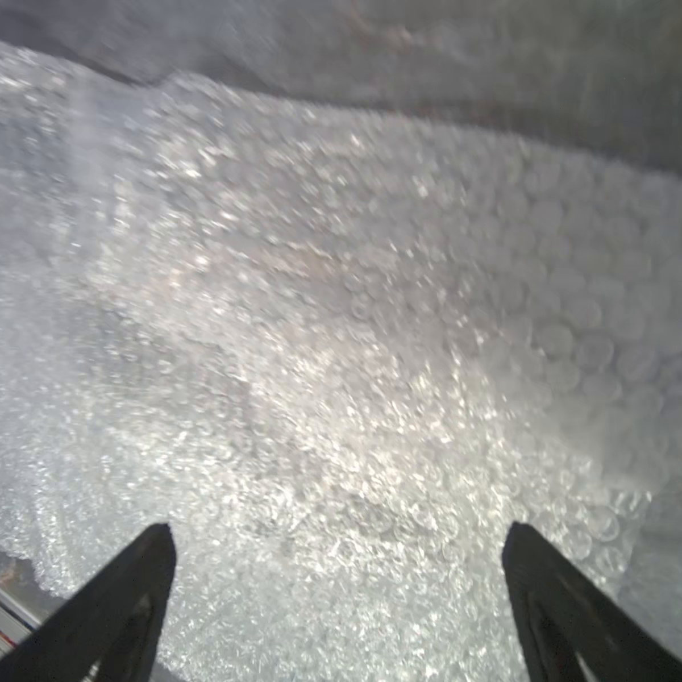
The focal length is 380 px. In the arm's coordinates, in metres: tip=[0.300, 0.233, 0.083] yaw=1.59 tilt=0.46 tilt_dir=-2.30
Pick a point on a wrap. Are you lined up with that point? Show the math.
Wrap: at (319, 307)
Going straight down, the gripper lands at: (394, 435)
Gap right in the image ≈ -0.034 m
Gap up in the image ≈ 0.049 m
Image right, in the arm's axes = (cos(yaw), sin(yaw)) = (cos(1.59), sin(1.59)) = (-0.019, 1.000)
Image up, in the arm's axes = (-sin(yaw), cos(yaw)) = (-1.000, -0.019)
Move = gap right × image right + gap up × image up = -0.034 × (-0.019, 1.000) + 0.049 × (-1.000, -0.019) = (-0.048, -0.035) m
Target = tip + move = (0.300, 0.233) + (-0.048, -0.035) = (0.252, 0.198) m
Length of the move = √((-0.048)² + (-0.035)²) = 0.059 m
Lined up (within 0.02 m)? 0.059 ≥ 0.02, so no
